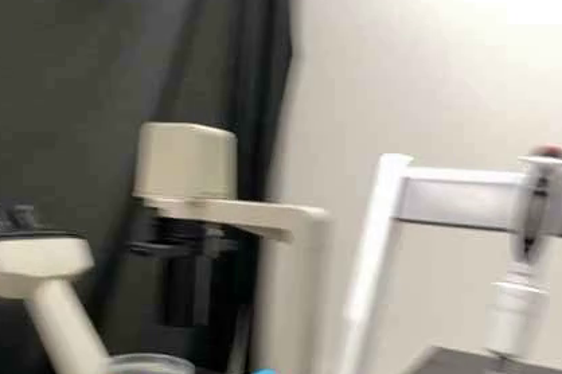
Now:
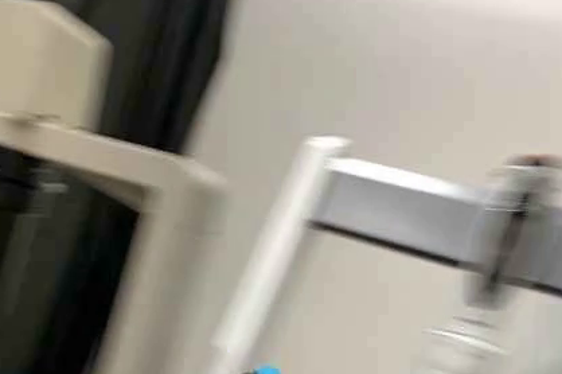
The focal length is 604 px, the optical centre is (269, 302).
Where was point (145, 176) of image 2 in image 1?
[281, 223]
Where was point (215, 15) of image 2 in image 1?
[285, 14]
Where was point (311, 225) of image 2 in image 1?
[396, 220]
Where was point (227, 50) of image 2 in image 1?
[301, 42]
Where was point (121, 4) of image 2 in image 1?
[206, 33]
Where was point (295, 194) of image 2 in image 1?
[380, 202]
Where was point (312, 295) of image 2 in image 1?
[415, 248]
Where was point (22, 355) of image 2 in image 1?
[185, 340]
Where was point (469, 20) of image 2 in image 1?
out of view
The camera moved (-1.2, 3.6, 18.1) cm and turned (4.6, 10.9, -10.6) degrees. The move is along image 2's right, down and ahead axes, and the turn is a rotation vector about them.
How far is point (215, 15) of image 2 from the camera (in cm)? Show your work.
In image 1: (285, 14)
Lens distortion: small
Corrected for the turn = (285, 14) rotated by (-4.6, -10.9, 10.6) degrees = (218, 67)
Disparity in y = 67 - 15 = 52 px
Pixels from centre = 67 - 302 = -235 px
Depth = (focal length * move down - pixels from centre * move ahead) / disparity = (604 * 3.6 - (-235) * 18.1) / 52 = (2174.4 - (-4253.5)) / 52 = 6427.9 / 52 = 123.6 cm
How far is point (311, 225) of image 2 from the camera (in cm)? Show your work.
In image 1: (396, 220)
Lens distortion: small
Corrected for the turn = (396, 220) rotated by (-4.6, -10.9, 10.6) degrees = (287, 284)
Disparity in y = 284 - 225 = 59 px
Pixels from centre = 284 - 302 = -18 px
Depth = (focal length * move down - pixels from centre * move ahead) / disparity = (604 * 3.6 - (-18) * 18.1) / 59 = (2174.4 - (-325.8)) / 59 = 2500.2 / 59 = 42.4 cm
